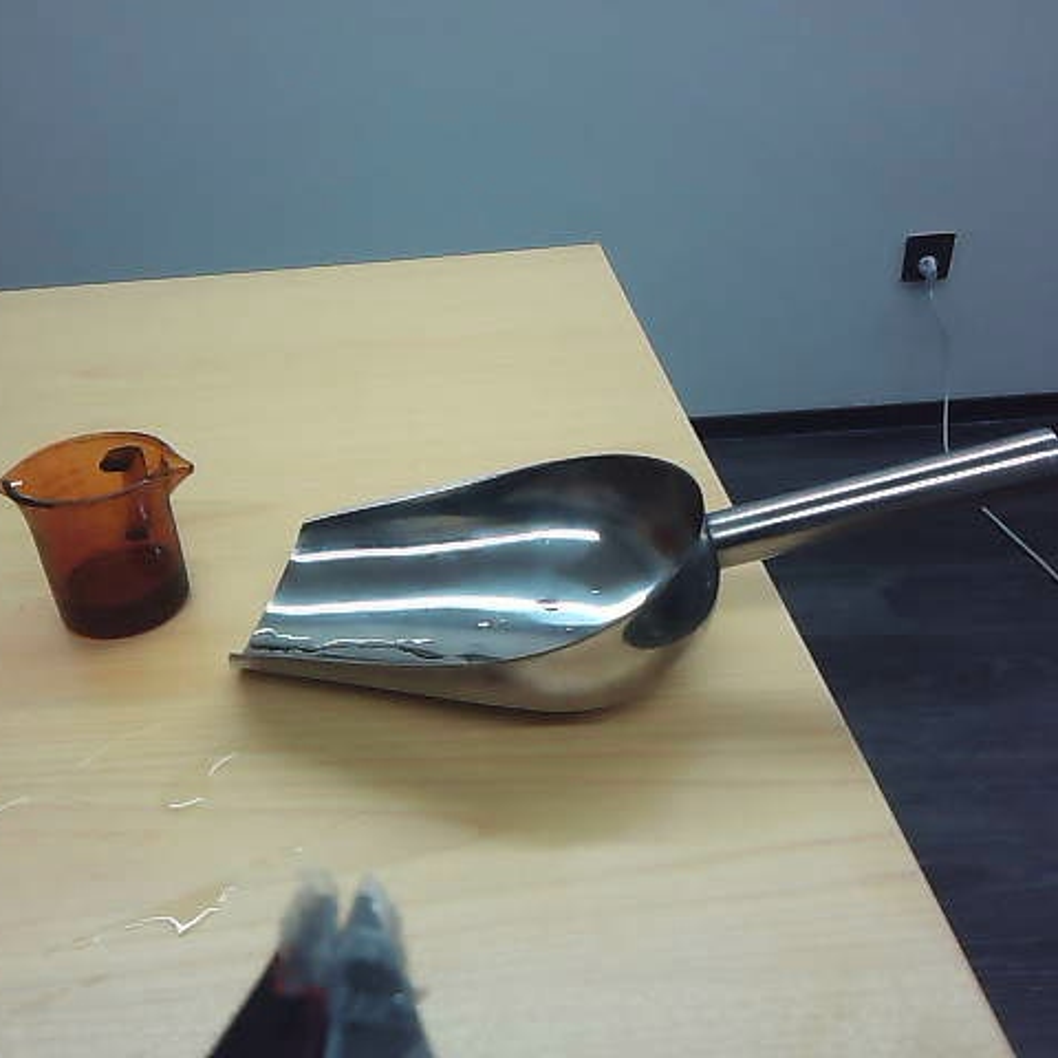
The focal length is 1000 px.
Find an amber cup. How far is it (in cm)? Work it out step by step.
Position in the image: (89, 494)
Opposite edges: (73, 439), (166, 617)
Span in the image = sqrt((166 - 73)^2 + (617 - 439)^2) = 201 px
Physical span: about 7.9 cm
Depth = focal length * physical span / span in the image = 1000 * 7.9 / 201 = 39.3 cm
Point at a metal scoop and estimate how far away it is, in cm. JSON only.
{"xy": [545, 585], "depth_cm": 37.4}
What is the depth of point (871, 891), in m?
0.265
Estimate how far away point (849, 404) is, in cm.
205.1
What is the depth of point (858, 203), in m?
1.841
